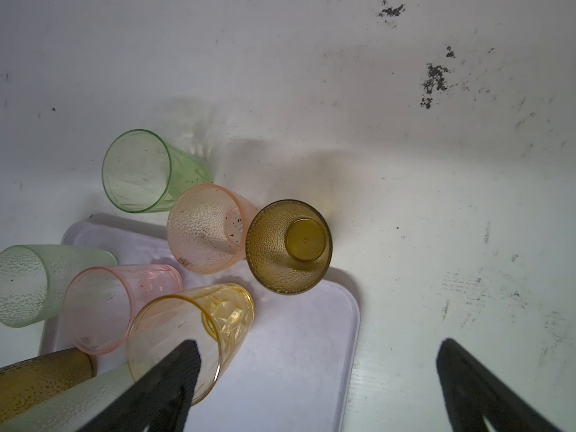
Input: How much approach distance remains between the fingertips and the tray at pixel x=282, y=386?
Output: Approx. 0.098 meters
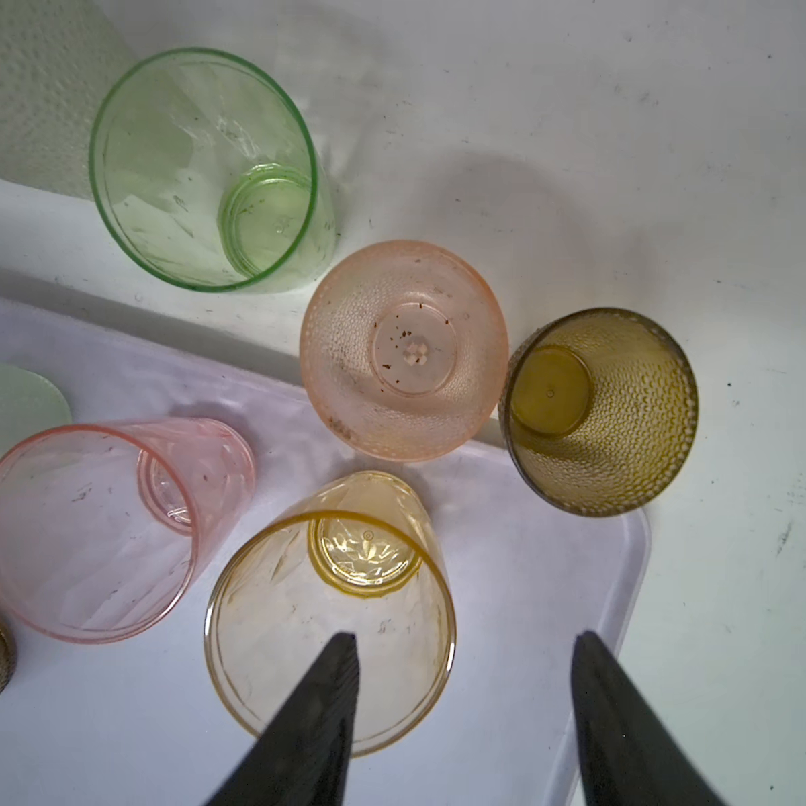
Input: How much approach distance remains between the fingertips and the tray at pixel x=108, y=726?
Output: Approx. 0.083 meters
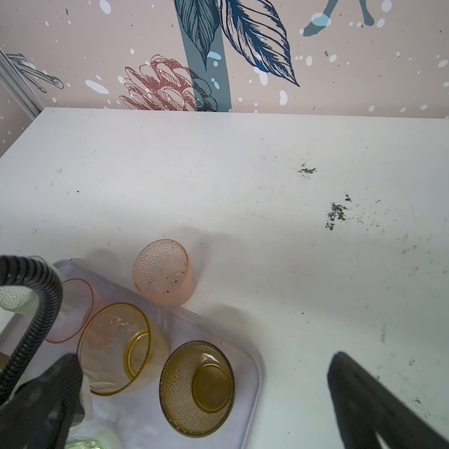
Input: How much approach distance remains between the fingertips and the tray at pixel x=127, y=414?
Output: Approx. 0.115 meters
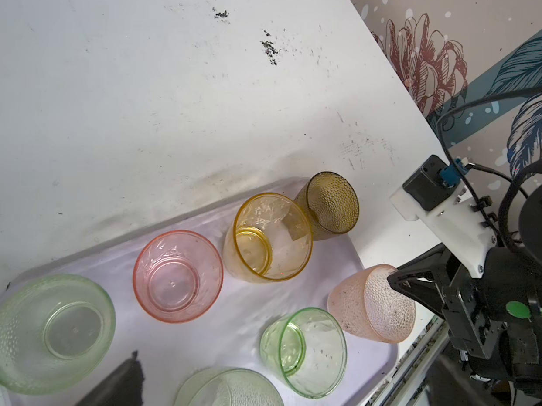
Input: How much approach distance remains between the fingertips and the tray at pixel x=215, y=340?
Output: Approx. 0.163 meters
